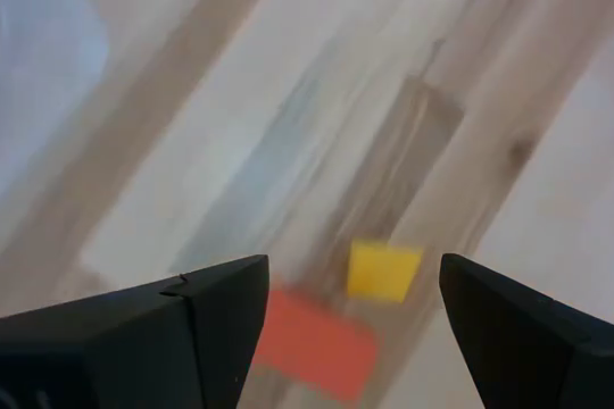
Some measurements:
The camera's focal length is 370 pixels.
Question: Across and up/down, how far is the orange block at pixel (314, 345) from where the TCP is pointing?
Answer: 0.014 m left, 0.069 m down

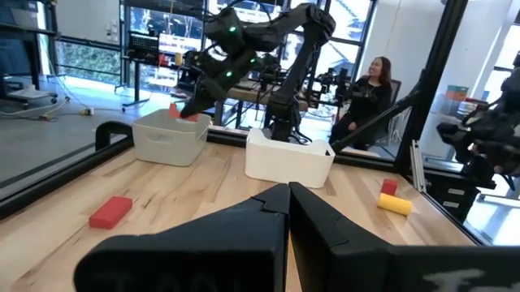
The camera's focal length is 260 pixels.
Question: Across and up/down, how far is the red block at pixel (109, 214) from where the TCP is pointing?
Answer: 0.230 m left, 0.160 m down

